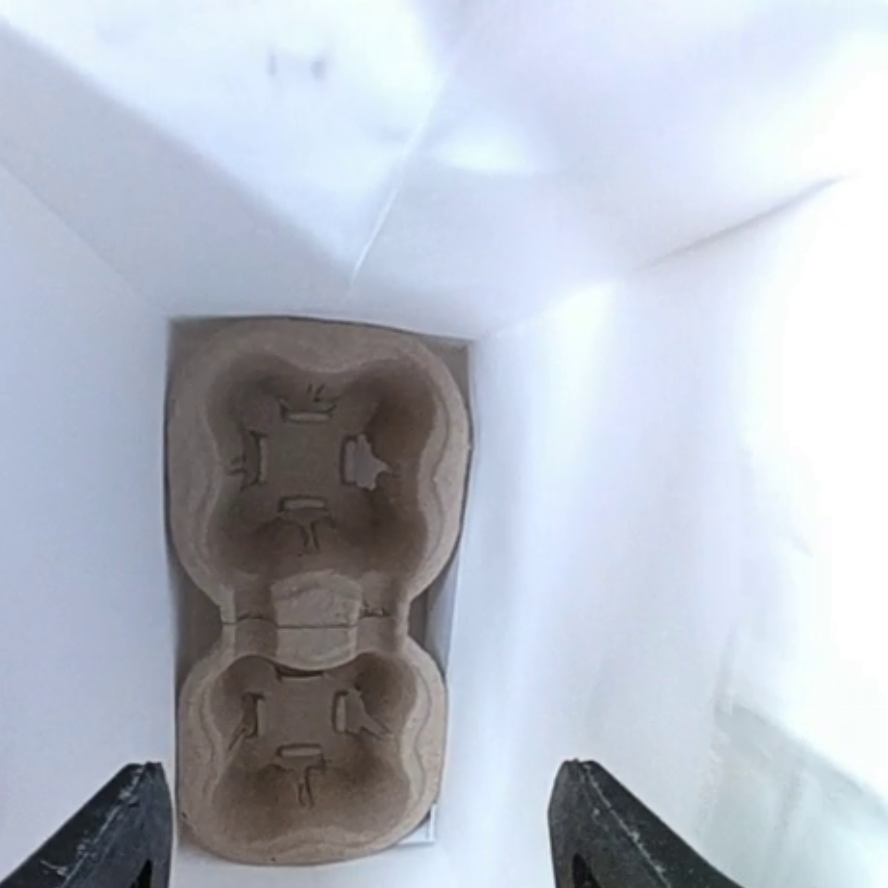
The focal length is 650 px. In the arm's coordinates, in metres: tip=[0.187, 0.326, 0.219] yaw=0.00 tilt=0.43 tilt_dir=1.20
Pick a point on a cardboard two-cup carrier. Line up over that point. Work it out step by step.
Cardboard two-cup carrier: at (314, 594)
Where the gripper would land: (294, 604)
Gap right in the picture ≈ 0.008 m
Gap up in the picture ≈ 0.004 m
Picture right, in the arm's axes = (cos(yaw), sin(yaw)) = (cos(0.00), sin(0.00)) = (1.000, 0.000)
Picture up, in the arm's axes = (-sin(yaw), cos(yaw)) = (0.000, 1.000)
Move = gap right · picture right + gap up · picture up = 0.008 · (1.000, 0.000) + 0.004 · (0.000, 1.000) = (0.008, 0.004) m
Goal = tip + move = (0.187, 0.326) + (0.008, 0.004) = (0.195, 0.330) m
Length of the move = √(0.008² + 0.004²) = 0.009 m
Already lined up (within 0.02 m)? 0.009 < 0.02, so yes
